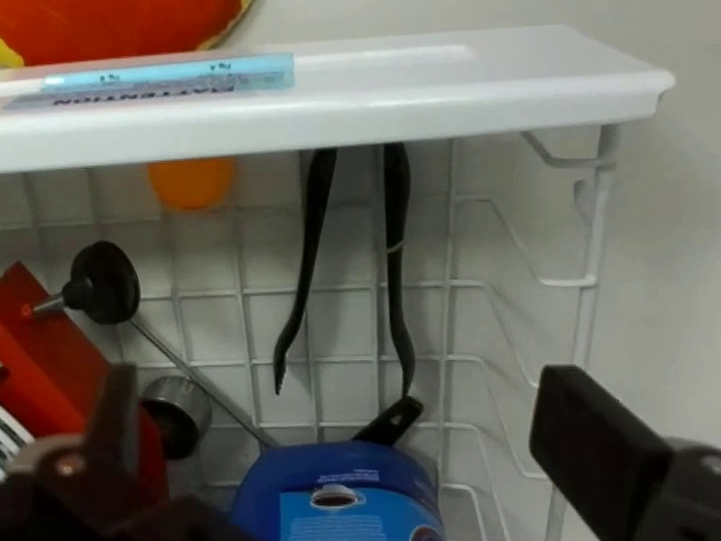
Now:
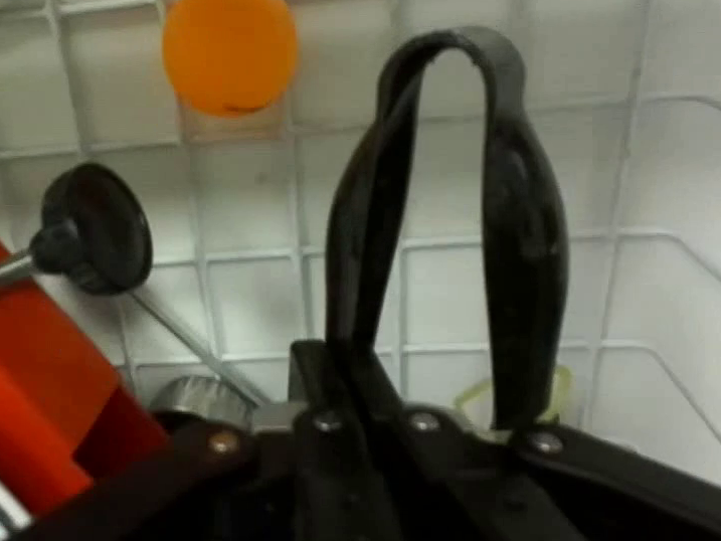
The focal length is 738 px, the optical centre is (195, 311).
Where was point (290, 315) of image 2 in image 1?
[236, 335]
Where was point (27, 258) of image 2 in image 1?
[60, 299]
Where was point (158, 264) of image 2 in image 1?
[146, 299]
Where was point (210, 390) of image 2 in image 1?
[182, 386]
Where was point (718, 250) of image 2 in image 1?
[518, 297]
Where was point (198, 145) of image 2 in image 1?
[173, 220]
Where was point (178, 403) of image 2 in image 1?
[159, 395]
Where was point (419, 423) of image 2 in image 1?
on the gripper
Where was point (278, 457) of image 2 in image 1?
on the gripper
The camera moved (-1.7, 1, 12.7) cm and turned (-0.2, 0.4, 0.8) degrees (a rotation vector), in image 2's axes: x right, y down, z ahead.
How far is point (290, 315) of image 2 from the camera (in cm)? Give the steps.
Match in image 1: (236, 335)
Lens distortion: small
With the camera's turn undone = (236, 335) rotated by (0.2, -0.4, -0.8) degrees = (231, 332)
Disparity in x = 231 − 290 = -59 px
Pixels from centre = 231 − 195 = 36 px
Depth = (focal length × move right − pixels from centre × move ahead) ÷ disparity = (738 × (-1.7) − 36 × 12.7) ÷ (-59) = (-1254.6 − 457.2) ÷ (-59) = -1711.8 ÷ (-59) = 29.0 cm
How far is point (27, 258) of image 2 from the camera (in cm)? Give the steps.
Match in image 1: (60, 299)
Lens distortion: small
With the camera's turn undone = (60, 299) rotated by (0.2, -0.4, -0.8) degrees = (54, 298)
Disparity in y = 298 − 258 = 40 px
Pixels from centre = 298 − 311 = -13 px
Depth = (focal length × move down − pixels from centre × move ahead) ÷ disparity = (738 × 1 − (-13) × 12.7) ÷ 40 = (738 − (-165.1)) ÷ 40 = 903.1 ÷ 40 = 22.6 cm
